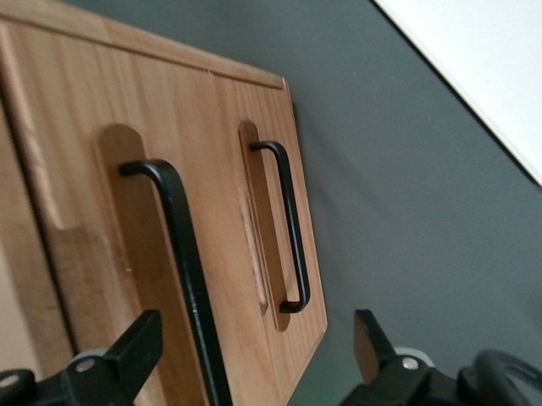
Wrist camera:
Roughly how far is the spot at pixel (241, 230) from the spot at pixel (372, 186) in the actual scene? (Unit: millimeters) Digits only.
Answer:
197
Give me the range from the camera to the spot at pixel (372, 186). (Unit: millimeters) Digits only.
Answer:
400
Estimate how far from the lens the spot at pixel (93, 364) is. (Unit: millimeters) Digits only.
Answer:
101
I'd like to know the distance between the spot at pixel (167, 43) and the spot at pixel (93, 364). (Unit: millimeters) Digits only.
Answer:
198
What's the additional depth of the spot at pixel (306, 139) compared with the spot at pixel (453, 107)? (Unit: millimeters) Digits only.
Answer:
79
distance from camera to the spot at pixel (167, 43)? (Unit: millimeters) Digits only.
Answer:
218
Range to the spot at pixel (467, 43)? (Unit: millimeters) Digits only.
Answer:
325
